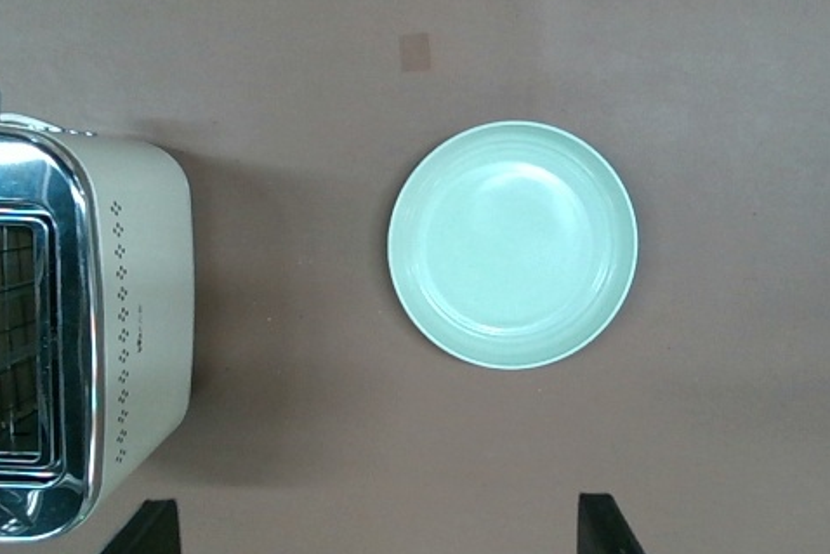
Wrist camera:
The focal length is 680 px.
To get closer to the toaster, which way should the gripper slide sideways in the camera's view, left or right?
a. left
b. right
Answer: a
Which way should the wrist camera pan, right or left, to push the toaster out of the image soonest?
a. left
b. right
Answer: b
